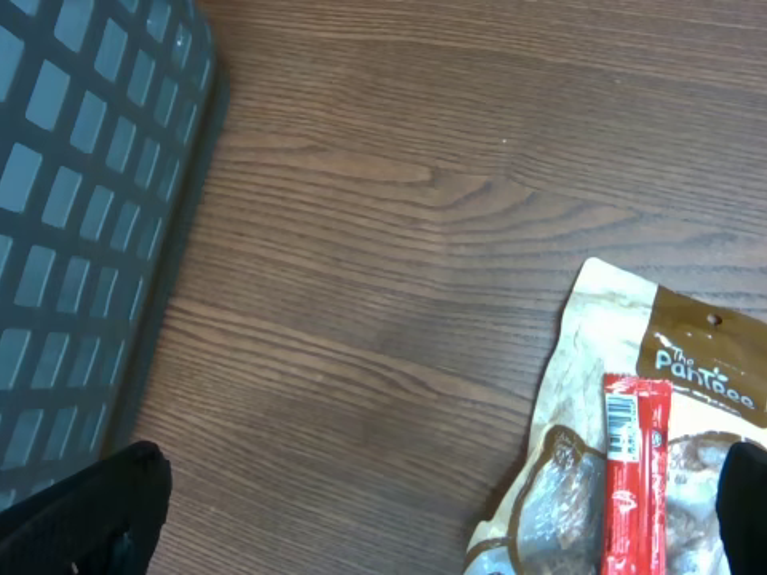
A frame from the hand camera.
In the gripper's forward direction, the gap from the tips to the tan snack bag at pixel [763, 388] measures 0.15m.
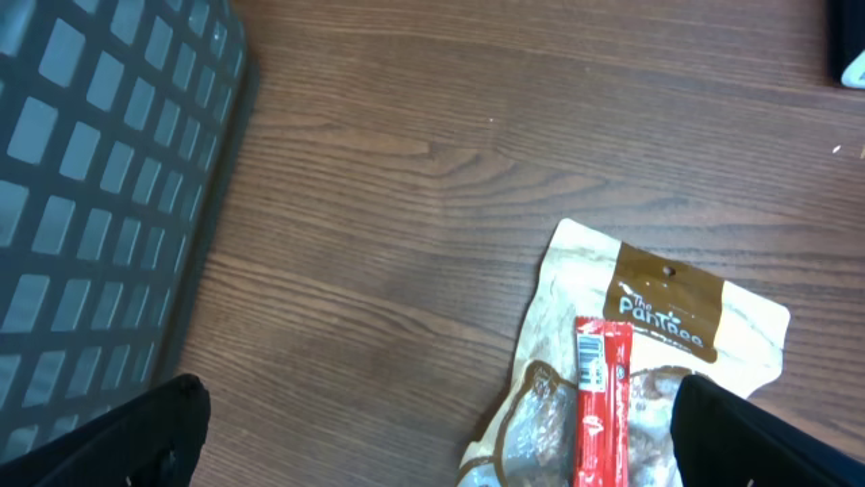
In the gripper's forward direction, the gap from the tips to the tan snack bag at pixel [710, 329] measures 0.15m.
